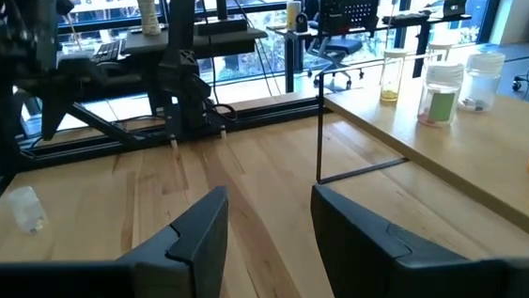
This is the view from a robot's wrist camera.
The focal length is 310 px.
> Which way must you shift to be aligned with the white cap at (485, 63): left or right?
Right.
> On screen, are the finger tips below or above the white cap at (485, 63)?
Below.
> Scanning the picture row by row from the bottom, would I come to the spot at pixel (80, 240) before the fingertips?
Yes.
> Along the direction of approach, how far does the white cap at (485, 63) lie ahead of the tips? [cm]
23.5 cm.
